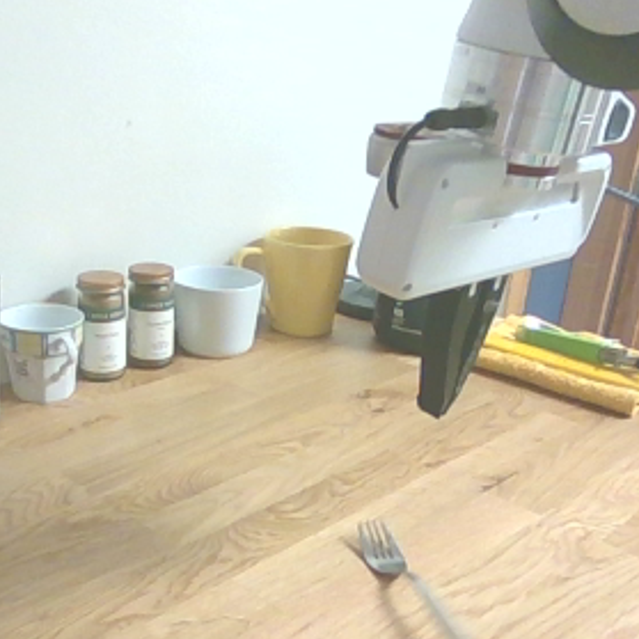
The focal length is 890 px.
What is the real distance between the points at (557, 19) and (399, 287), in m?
0.156
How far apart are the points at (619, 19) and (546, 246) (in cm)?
23.0
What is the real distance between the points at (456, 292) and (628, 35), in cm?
20.9
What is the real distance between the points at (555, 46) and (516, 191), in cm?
14.4
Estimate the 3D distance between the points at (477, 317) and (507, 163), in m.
0.103
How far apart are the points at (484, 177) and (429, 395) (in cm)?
15.9
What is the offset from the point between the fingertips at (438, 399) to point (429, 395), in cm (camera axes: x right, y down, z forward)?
-0.7, -0.3, -0.5
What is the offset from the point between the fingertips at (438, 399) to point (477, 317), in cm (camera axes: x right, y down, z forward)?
1.5, -5.1, -3.9
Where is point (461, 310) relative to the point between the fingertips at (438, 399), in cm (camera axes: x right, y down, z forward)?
0.1, -5.3, -5.5
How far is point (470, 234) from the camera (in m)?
0.495
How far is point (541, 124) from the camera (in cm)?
46.5
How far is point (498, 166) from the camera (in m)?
0.482
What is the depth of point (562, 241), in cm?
56.9
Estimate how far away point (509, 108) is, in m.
0.465
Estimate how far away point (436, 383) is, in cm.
58.0
